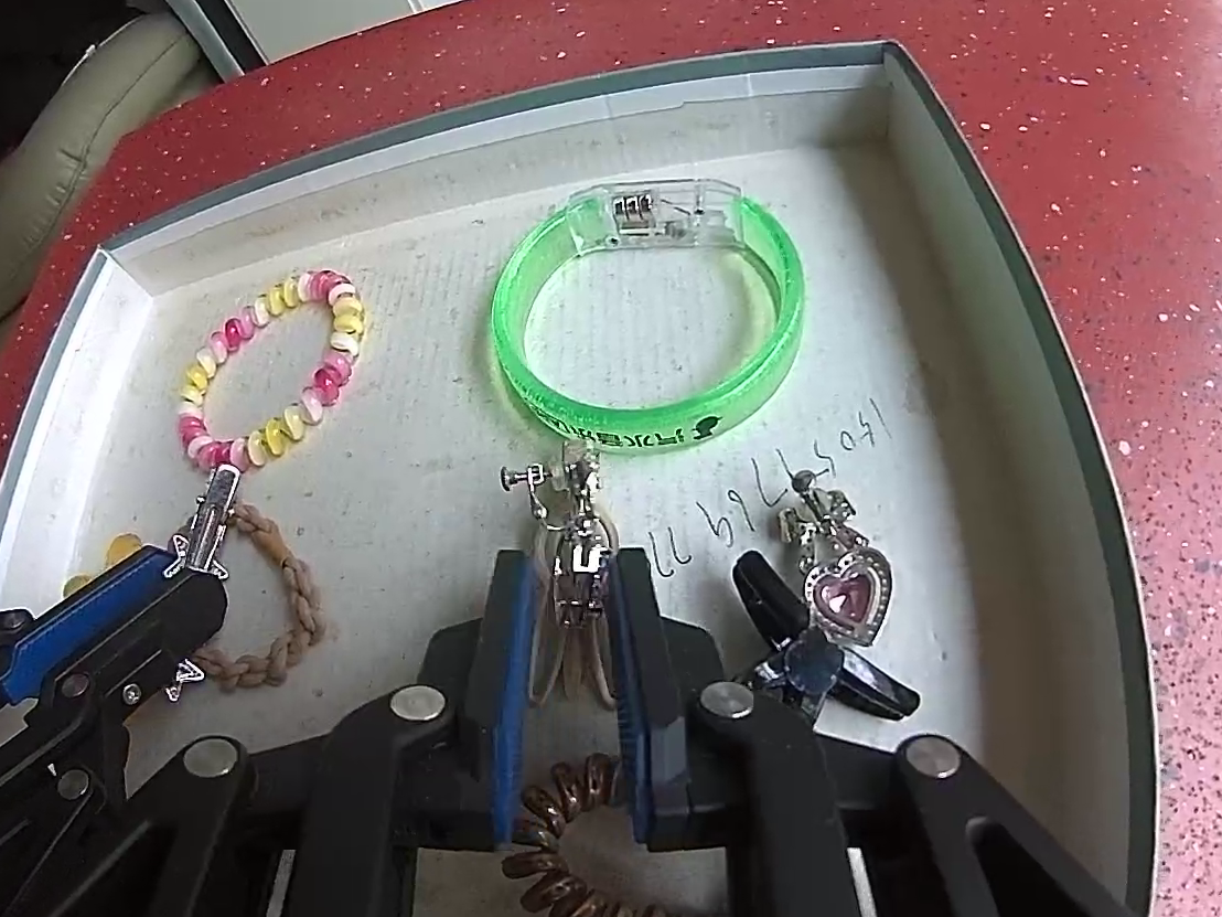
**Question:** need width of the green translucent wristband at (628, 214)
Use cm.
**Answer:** about 7.3 cm

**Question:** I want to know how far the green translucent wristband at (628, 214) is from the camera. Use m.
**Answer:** about 0.170 m

